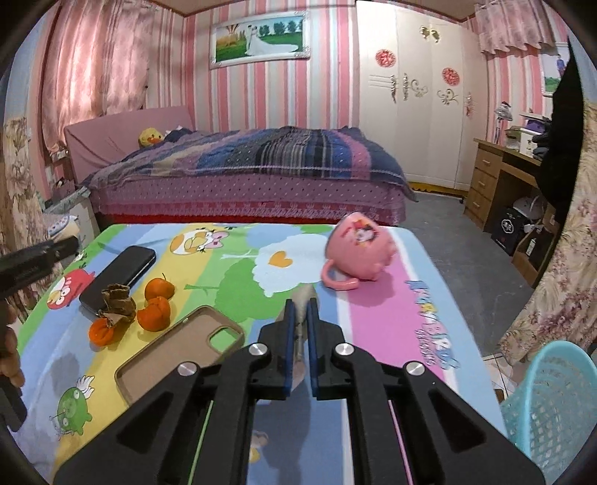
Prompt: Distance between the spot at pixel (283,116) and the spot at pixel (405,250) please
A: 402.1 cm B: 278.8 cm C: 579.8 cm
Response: B

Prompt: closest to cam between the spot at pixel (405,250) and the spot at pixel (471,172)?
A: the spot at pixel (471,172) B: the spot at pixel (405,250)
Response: B

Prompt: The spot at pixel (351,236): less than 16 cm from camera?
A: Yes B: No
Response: B

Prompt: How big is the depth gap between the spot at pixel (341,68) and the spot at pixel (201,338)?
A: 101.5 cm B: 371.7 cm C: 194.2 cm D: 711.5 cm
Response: C

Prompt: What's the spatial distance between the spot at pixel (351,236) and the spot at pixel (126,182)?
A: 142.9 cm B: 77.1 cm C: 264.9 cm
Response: A

